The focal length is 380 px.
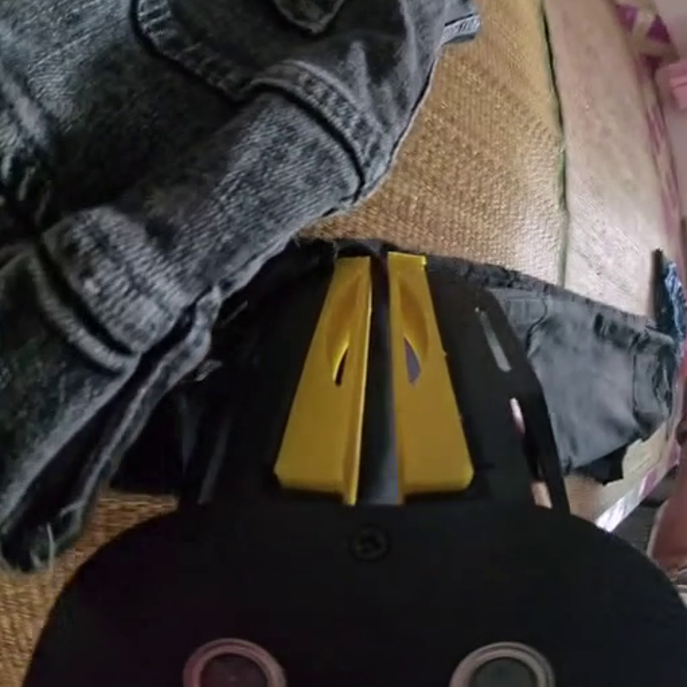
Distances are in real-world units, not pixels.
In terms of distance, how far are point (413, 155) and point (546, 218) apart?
0.301 m

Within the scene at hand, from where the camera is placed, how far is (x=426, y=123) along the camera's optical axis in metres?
0.356

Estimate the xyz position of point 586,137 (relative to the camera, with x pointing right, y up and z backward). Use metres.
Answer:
(0.569, 0.454, -0.673)

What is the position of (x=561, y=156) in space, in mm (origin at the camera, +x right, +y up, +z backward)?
(399, 326, -559)

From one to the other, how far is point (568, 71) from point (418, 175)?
70.3 centimetres

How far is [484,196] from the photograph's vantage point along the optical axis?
41.6 centimetres

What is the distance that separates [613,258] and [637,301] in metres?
0.277

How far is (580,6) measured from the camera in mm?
813

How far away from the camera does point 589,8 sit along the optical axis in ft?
2.931

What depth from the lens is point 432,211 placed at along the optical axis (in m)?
0.366

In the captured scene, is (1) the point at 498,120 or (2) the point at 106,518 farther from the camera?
(1) the point at 498,120

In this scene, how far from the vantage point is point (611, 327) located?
68.1 cm

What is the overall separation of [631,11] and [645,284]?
221.4 cm

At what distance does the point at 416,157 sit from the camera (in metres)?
0.348

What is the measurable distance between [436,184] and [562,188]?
0.361m

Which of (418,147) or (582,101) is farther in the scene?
(582,101)

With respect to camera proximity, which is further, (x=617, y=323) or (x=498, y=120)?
(x=617, y=323)

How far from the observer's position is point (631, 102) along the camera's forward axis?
1.095m

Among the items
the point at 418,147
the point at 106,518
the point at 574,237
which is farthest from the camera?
the point at 574,237

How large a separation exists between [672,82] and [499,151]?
275.4cm

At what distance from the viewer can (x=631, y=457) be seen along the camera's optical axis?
0.938m

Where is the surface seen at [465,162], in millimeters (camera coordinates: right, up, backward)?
(144, 209, -394)

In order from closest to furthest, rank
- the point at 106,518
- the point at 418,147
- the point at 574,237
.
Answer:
the point at 106,518 → the point at 418,147 → the point at 574,237
